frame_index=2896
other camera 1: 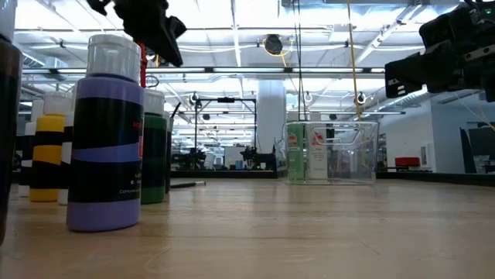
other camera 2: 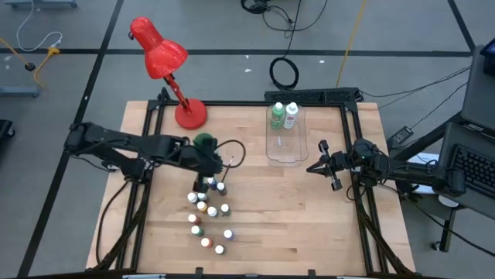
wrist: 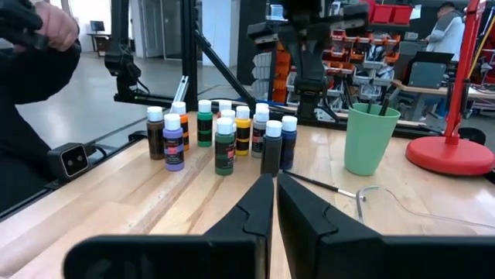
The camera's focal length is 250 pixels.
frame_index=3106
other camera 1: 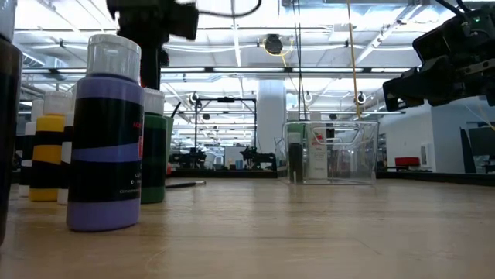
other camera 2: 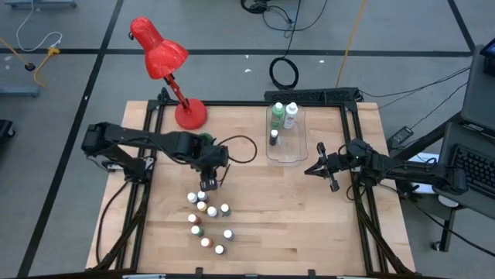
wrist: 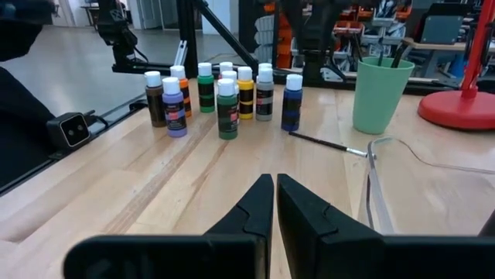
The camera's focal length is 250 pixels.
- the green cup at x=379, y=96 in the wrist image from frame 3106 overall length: 13.8 cm
